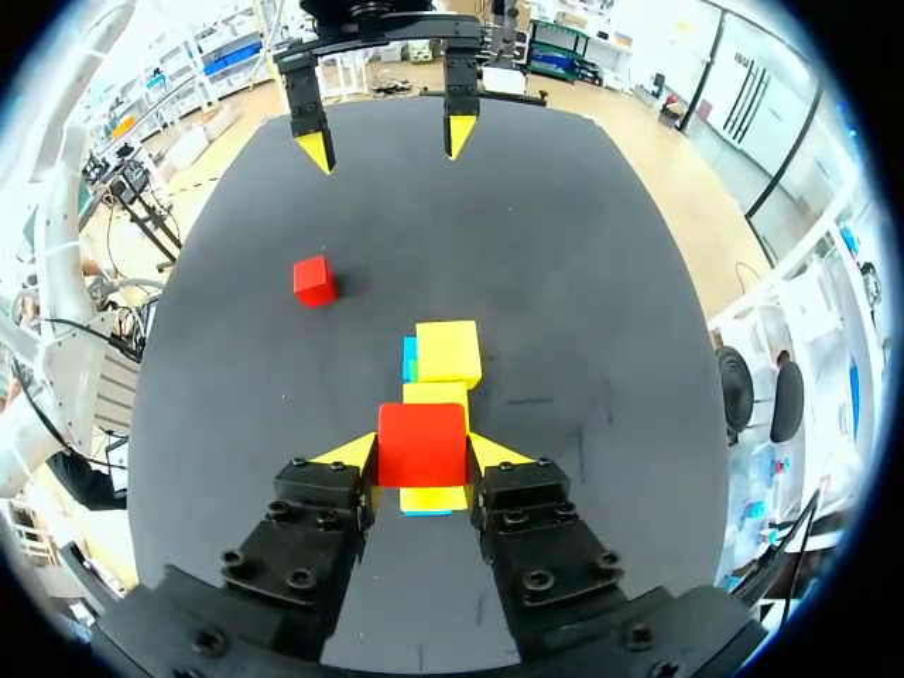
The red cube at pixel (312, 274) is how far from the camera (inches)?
It's about 9.1 in away.
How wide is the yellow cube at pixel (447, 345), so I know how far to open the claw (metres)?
0.029 m
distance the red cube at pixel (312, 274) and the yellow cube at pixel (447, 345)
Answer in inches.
About 5.9 in apart.
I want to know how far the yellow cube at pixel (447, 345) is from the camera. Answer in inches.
I'd say 5.6 in.
